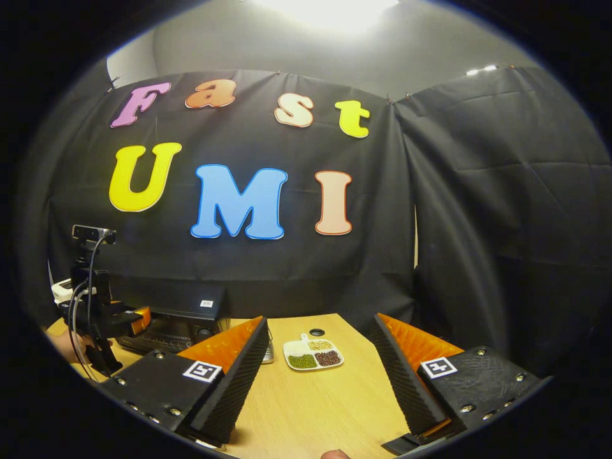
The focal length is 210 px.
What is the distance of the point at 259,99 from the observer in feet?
2.426

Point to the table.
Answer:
[320,408]

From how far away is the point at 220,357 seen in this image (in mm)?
82

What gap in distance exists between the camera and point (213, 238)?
673 millimetres

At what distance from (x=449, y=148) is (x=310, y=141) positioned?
669 mm

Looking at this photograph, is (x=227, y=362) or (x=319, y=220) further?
(x=319, y=220)

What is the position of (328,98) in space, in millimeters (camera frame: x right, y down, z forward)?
(108, -788, 865)

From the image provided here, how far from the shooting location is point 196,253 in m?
0.652

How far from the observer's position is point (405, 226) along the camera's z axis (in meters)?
0.875

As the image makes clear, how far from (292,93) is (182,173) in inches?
26.58

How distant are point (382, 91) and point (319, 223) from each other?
1197mm

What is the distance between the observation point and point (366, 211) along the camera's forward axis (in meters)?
0.867

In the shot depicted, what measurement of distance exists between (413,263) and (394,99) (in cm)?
125.3

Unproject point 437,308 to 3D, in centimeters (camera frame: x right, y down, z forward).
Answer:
(59.3, 40.6, 72.4)

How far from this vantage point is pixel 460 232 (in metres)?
0.697

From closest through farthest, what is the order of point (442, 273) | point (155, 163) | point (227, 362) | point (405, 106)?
point (227, 362) → point (155, 163) → point (442, 273) → point (405, 106)

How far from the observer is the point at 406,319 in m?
0.814
